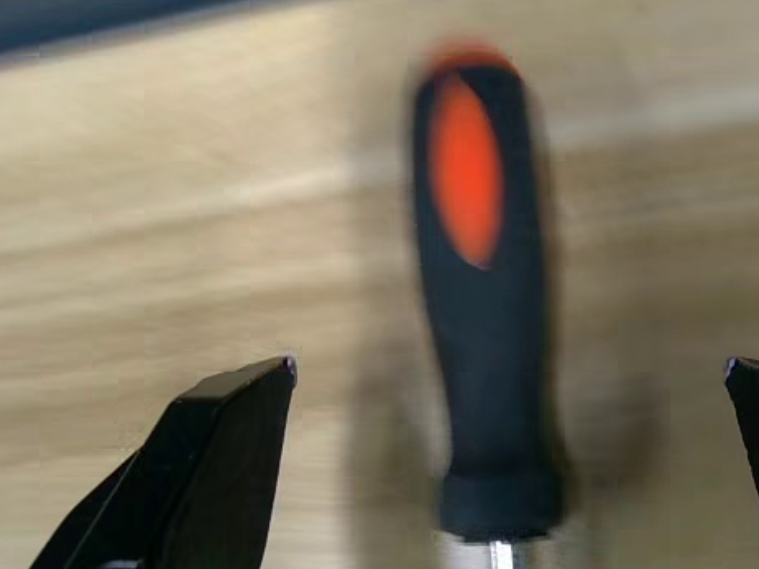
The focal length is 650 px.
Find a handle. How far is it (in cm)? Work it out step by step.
Pixel: (487, 298)
Opposite edges: (425, 300), (549, 289)
Span in the image = sqrt((549 - 425)^2 + (300 - 289)^2) = 124 px
Physical span: about 2.4 cm
Depth = focal length * physical span / span in the image = 650 * 2.4 / 124 = 12.6 cm
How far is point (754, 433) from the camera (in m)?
0.097
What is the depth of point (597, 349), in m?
0.122
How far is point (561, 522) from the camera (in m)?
0.115
